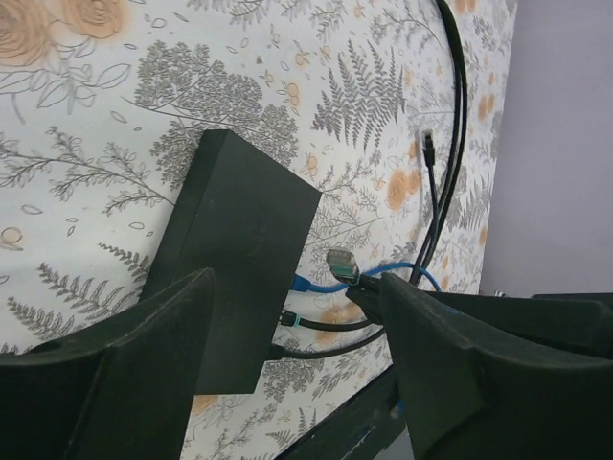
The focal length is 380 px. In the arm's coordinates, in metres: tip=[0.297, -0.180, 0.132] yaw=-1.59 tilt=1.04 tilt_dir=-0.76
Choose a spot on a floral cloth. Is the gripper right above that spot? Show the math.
Floral cloth: pixel (113, 85)
Where the gripper would land: (166, 242)
Gap right in the picture: about -0.018 m
Gap up in the picture: about 0.084 m
Picture right, in the arm's axes = (cos(yaw), sin(yaw)) = (cos(-1.59), sin(-1.59)) = (-0.019, -1.000)
Picture up, in the arm's axes = (-sin(yaw), cos(yaw)) = (1.000, -0.019)
Move = gap right * picture right + gap up * picture up = -0.018 * (-0.019, -1.000) + 0.084 * (1.000, -0.019) = (0.084, 0.016) m
New position = tip + move = (0.297, -0.180) + (0.084, 0.016) = (0.381, -0.164) m
Length of the move = sqrt(0.084^2 + 0.016^2) = 0.086 m
Lined up (within 0.02 m)? 0.086 >= 0.02, so no
